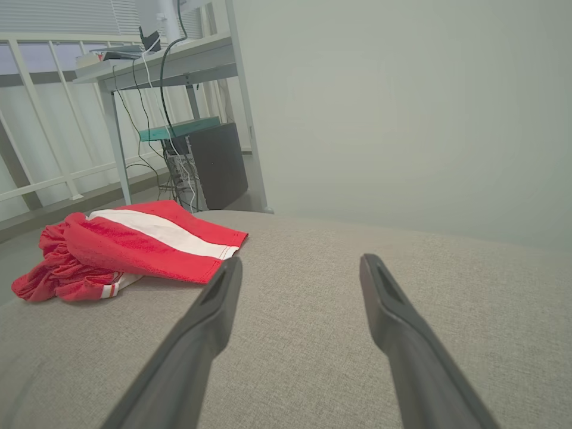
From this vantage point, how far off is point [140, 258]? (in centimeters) 36.4 centimeters
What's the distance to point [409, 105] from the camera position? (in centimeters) 64.1 centimeters
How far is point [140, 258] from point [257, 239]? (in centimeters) 16.7 centimeters
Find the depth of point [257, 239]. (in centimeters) 46.4 centimeters
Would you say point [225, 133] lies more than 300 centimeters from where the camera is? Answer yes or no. no
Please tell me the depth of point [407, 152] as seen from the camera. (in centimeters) 67.7 centimeters
